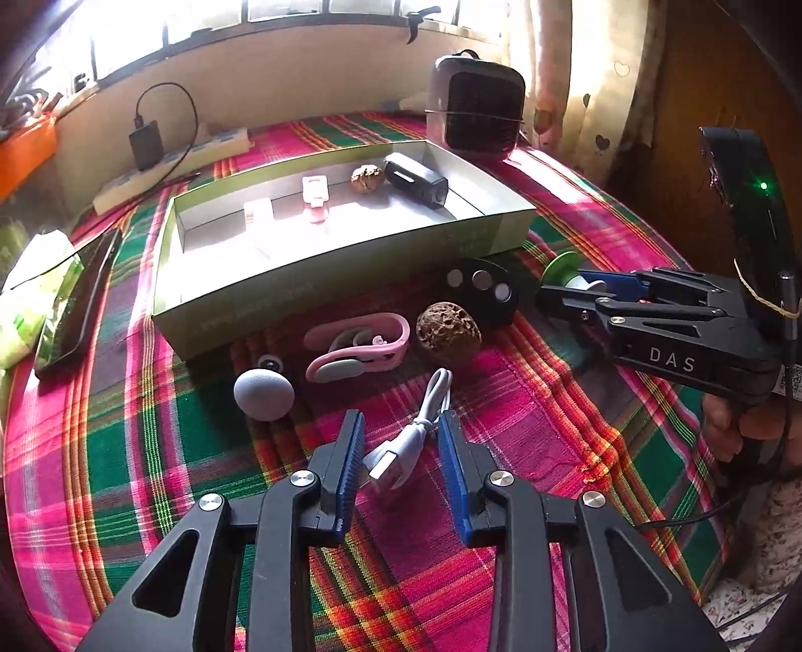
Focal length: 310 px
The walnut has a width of 1.2 in.
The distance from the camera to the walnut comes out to 5.2 in.
